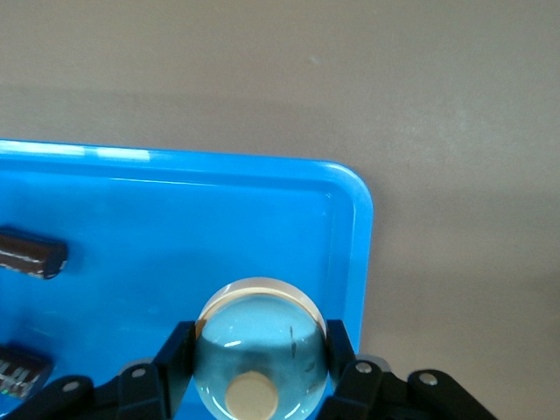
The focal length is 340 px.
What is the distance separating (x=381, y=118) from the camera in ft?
0.85

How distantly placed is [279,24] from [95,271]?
24.3 centimetres

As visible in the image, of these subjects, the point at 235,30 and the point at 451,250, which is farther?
the point at 451,250

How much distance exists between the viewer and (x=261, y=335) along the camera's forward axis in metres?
0.13

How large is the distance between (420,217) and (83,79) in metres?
0.28

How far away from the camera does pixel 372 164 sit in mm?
265

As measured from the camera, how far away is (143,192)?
0.875 feet

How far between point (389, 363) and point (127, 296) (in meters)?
0.23

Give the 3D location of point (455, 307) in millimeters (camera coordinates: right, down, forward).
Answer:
(145, 80, 280)

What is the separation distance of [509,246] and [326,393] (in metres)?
0.20

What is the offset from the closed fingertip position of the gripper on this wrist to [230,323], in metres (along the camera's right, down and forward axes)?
(-0.010, -0.014, -0.025)

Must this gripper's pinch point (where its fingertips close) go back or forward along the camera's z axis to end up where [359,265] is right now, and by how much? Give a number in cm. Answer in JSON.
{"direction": "forward", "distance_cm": 8.0}

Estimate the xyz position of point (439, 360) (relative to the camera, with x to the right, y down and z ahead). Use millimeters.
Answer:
(135, 127, 287)

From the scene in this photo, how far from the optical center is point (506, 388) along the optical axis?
29.0 centimetres

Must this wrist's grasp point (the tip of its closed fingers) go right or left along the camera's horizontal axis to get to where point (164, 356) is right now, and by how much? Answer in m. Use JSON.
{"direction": "left", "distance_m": 0.032}

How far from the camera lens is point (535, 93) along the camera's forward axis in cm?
25.7

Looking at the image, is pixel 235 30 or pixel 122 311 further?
pixel 122 311

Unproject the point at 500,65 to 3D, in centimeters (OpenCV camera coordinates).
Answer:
(16.5, -11.1, 25.4)

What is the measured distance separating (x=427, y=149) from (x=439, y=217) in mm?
55

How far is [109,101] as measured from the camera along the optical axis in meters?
0.26

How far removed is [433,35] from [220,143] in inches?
7.09

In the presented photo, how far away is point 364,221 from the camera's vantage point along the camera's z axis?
239 mm

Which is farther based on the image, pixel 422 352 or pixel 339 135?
pixel 422 352

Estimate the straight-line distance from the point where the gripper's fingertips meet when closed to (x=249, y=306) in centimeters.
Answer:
3.0

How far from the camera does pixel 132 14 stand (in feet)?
0.82
